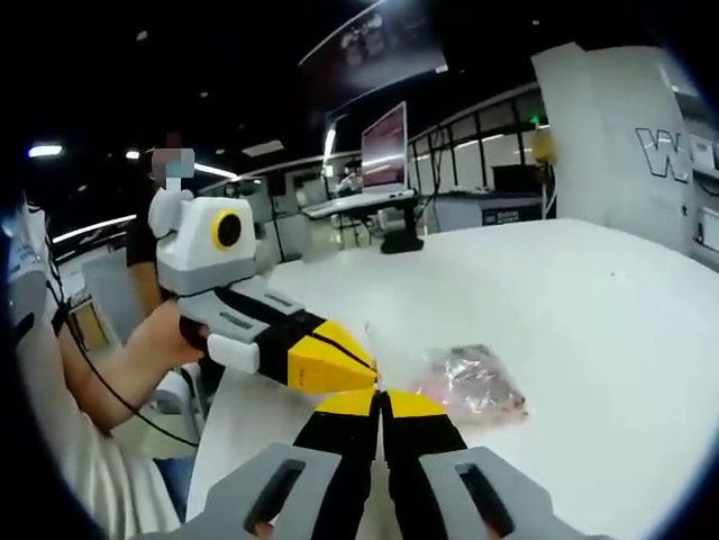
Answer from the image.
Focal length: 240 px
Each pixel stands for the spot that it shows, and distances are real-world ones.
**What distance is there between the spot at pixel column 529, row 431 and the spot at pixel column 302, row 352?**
About 15.3 cm.

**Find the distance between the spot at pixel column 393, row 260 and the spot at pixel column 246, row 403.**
About 38.7 cm.

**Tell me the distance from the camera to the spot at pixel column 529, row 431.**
About 10.6 cm.

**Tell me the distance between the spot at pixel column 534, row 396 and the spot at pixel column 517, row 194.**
About 269.3 cm.

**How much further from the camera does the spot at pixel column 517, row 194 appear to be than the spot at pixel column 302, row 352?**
About 202.3 cm.

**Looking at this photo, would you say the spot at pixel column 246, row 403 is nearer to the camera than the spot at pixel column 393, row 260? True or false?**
True.

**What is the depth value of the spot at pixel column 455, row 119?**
About 384.3 cm.

